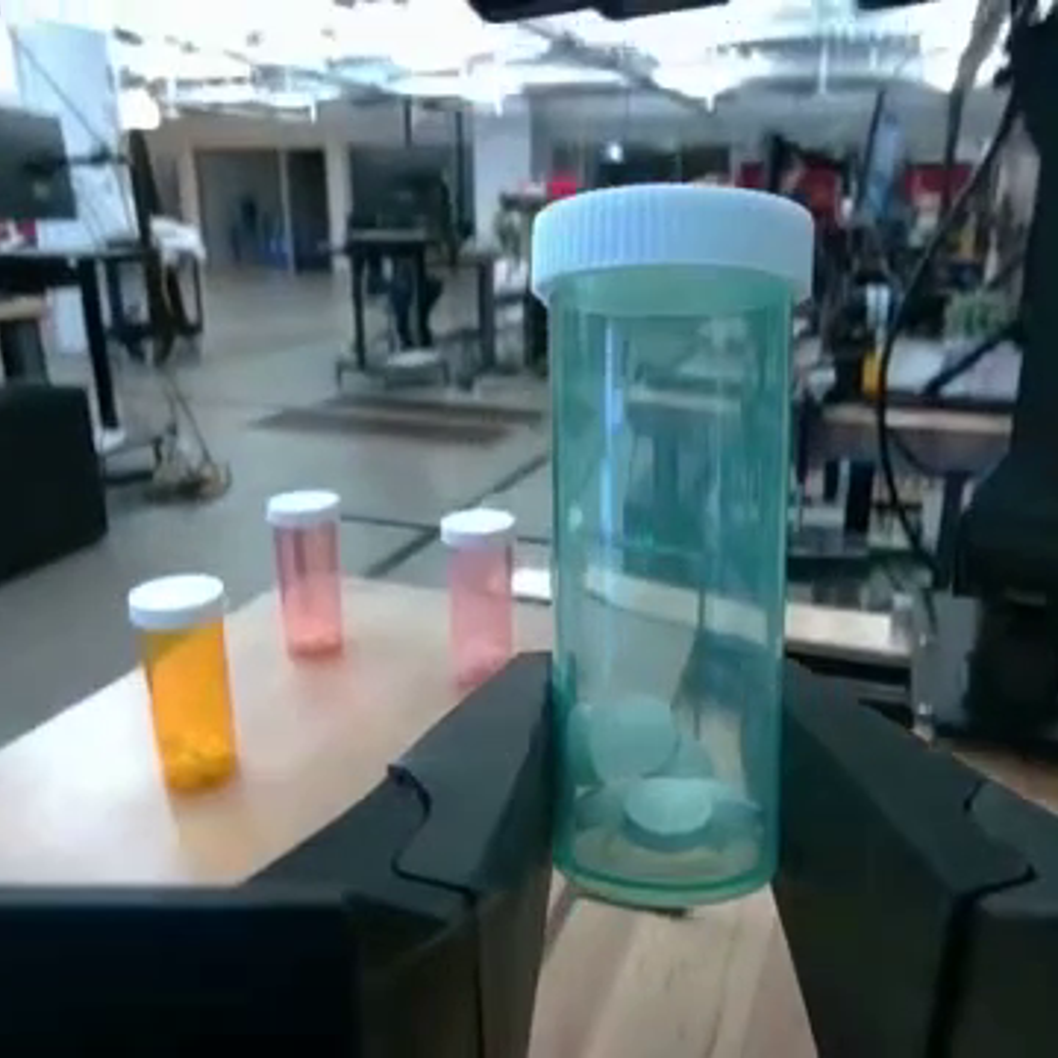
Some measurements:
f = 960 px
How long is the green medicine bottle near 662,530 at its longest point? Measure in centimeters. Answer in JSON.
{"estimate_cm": 6.7}
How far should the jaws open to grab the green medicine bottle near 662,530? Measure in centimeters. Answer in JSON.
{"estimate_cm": 2.3}
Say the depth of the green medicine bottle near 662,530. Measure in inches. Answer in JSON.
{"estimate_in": 3.5}
